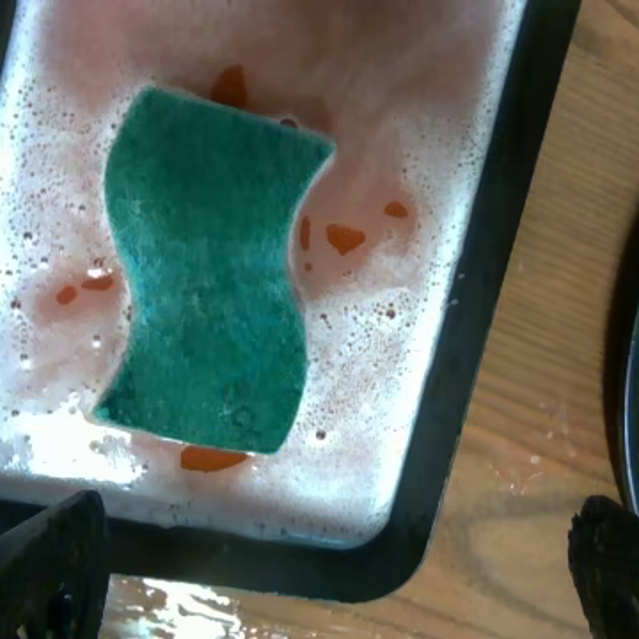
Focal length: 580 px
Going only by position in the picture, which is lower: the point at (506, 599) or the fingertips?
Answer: The point at (506, 599).
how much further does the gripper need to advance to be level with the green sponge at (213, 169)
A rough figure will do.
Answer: About 5 inches.
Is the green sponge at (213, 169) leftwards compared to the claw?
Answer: Yes.
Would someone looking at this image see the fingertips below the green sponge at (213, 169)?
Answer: Yes.
